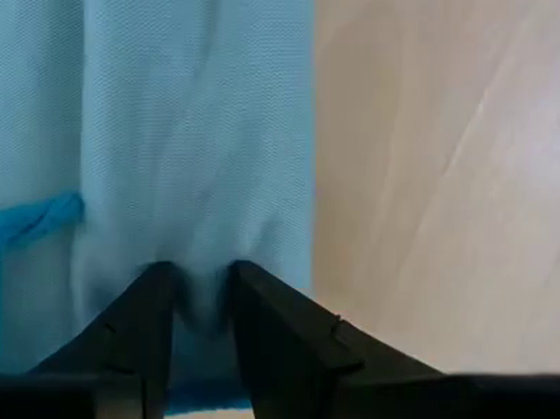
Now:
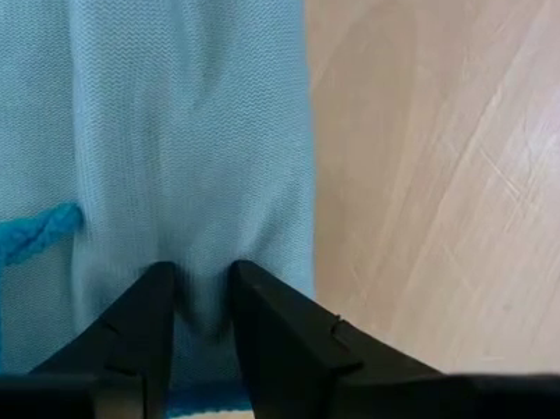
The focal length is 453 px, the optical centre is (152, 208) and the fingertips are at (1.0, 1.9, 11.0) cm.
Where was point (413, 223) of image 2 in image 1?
[401, 226]
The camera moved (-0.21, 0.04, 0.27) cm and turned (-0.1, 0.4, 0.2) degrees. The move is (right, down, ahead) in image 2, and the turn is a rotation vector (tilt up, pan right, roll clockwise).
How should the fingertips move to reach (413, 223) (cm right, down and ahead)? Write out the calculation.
Match in image 1: (401, 226)
Lens distortion: small
With the camera's turn undone = (401, 226) rotated by (0.1, -0.4, -0.2) degrees = (397, 224)
Disparity in x = 397 - 413 = -16 px
Pixels from centre = 397 - 152 = 245 px
Depth = (focal length * move right - pixels from centre * move ahead) / disparity = (453 * (-0.21) - 245 * 0.27) / (-16) = (-95.13 - 66.15) / (-16) = -161.28 / (-16) = 10.1 cm
Right of the camera = (x - centre x) * depth / focal length = (413 - 152) * 10.1 / 453 = 5.8 cm
Down from the camera = (y - centre y) * depth / focal length = (223 - 208) * 10.1 / 453 = 0.3 cm
Offset = (right, down, depth) - fingertips = (5.8, 0.3, 10.1) - (1.0, 1.9, 11.0) = (4.8, -1.6, -0.9) cm
If I closed now, would that point be between the fingertips? maybe
